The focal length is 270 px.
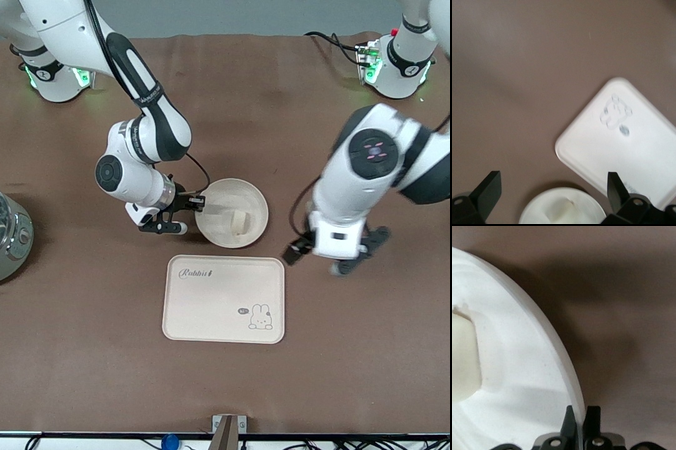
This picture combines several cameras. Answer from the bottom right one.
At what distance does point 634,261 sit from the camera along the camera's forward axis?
13.8cm

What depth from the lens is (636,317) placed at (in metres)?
0.148

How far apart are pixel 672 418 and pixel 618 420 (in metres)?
0.036

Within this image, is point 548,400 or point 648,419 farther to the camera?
point 548,400

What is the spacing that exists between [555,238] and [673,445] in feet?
0.477

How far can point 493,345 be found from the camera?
0.691ft

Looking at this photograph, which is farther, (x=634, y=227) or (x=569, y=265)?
(x=569, y=265)

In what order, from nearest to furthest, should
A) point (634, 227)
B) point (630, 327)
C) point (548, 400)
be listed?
1. point (634, 227)
2. point (630, 327)
3. point (548, 400)

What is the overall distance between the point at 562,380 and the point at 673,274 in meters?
0.095

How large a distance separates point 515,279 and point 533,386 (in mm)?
75

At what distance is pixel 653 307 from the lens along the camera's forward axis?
0.141 m

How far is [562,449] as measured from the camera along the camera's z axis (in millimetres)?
117

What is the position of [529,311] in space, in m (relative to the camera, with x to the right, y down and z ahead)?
(-0.019, -0.016, 0.160)

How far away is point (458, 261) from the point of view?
0.190 meters

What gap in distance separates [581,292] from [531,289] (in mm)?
36

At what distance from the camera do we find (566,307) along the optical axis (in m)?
0.170

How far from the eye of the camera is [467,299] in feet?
0.673

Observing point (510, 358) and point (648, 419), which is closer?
point (648, 419)

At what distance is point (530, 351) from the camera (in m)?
0.190

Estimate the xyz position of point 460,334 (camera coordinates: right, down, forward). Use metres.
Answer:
(-0.075, -0.003, 0.212)

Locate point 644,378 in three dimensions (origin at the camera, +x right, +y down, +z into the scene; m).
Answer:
(0.048, 0.024, 0.160)

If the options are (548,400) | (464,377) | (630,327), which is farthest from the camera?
(464,377)

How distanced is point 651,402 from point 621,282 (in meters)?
0.076
